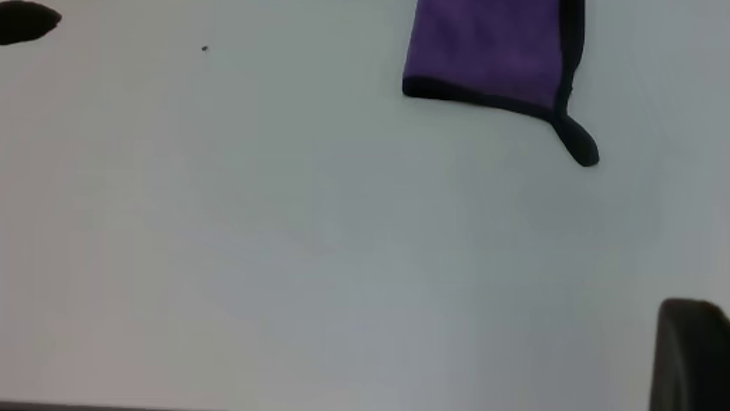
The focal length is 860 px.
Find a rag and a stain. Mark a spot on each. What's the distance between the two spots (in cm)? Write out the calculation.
Rag: at (496, 40), depth: about 58.3 cm
Stain: at (19, 21), depth: about 60.1 cm
Difference in the image plane: about 33.0 cm
Depth difference = 60.1 - 58.3 = 1.8 cm
Total distance = sqrt(difference in the image plane^2 + depth difference^2) = sqrt(33.0^2 + 1.8^2) = 33.0 cm
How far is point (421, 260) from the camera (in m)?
0.50
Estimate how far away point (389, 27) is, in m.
0.60
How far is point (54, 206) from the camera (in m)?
0.52
